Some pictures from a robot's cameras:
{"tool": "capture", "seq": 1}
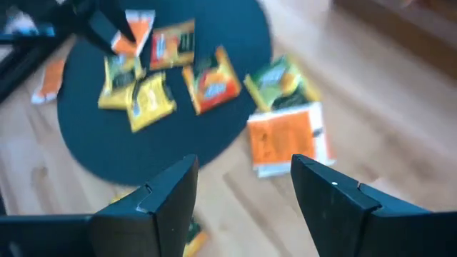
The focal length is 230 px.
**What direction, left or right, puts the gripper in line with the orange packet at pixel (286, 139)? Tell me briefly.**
Should be right.

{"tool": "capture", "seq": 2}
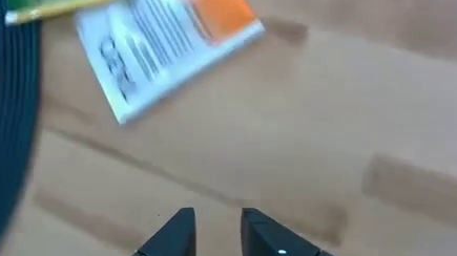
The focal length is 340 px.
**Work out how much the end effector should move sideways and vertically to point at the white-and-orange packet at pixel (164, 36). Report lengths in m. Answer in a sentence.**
I'd say 0.024 metres to the left and 0.057 metres up.

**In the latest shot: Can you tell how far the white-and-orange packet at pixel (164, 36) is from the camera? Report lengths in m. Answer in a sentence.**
I'd estimate 0.167 metres.

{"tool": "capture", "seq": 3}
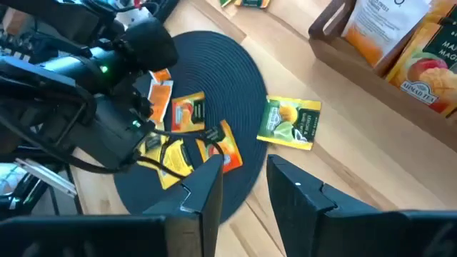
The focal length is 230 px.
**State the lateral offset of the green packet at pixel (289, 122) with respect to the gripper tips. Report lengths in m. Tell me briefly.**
Just about 0.073 metres to the right.

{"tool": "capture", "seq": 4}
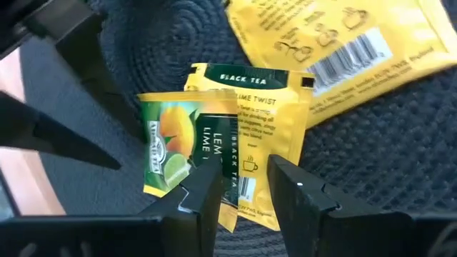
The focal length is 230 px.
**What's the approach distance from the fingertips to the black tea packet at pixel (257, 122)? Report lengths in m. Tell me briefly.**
About 0.007 metres, forward only.

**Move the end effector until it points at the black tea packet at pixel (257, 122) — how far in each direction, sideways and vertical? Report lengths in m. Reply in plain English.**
0.003 metres to the right and 0.020 metres up in the gripper's own frame.

